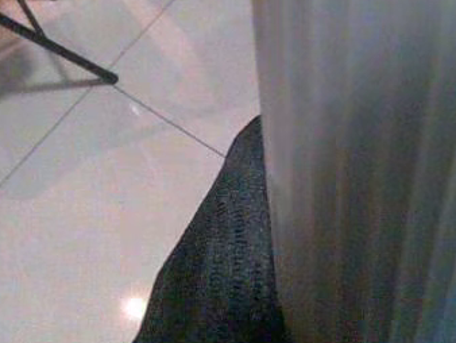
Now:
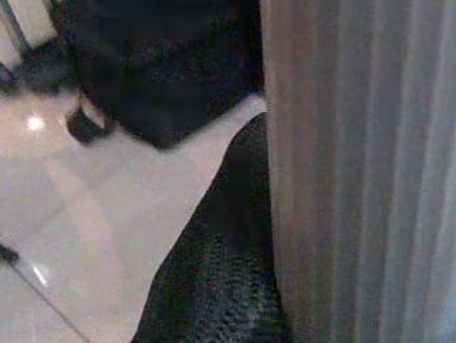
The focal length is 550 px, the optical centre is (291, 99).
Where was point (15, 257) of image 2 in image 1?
[114, 77]
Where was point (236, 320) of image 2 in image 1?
on the gripper
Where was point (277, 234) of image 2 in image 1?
on the gripper
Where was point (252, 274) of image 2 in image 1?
on the gripper
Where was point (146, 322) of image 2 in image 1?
on the gripper
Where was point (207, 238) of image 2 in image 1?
on the gripper
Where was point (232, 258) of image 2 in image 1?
on the gripper
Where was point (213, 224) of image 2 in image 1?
on the gripper
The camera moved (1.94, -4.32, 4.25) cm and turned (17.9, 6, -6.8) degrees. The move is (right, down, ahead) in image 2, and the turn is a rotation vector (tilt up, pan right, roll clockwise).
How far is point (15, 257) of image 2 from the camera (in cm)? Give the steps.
Match in image 1: (114, 77)
Lens distortion: small
Corrected for the turn = (114, 77) rotated by (-17.9, -6, 6.8) degrees = (34, 229)
Shift in y = 229 - 257 = -28 px
Pixels from centre = 229 - 99 = 130 px
Depth = (focal length · move down - pixels from centre · move ahead) / shift = (550 · (-4.32) - 130 · 4.25) / (-28) = (-2376 - 552.5) / (-28) = -2928.5 / (-28) = 104.6 cm
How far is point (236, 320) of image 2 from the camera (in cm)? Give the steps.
Match in image 1: it moves with the camera, so can't triangulate
Depth ≈ 5.6 cm
